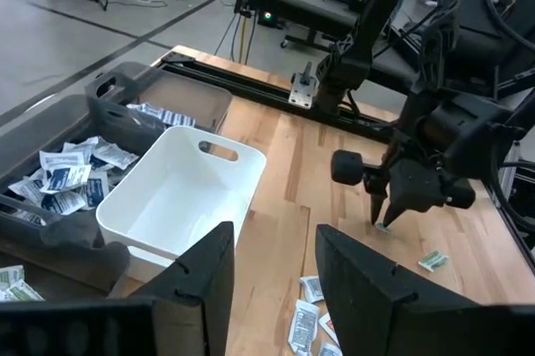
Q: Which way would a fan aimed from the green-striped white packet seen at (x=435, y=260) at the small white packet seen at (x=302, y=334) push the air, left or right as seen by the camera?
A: left
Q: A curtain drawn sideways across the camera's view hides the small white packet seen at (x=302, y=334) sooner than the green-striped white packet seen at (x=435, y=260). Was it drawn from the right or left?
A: left
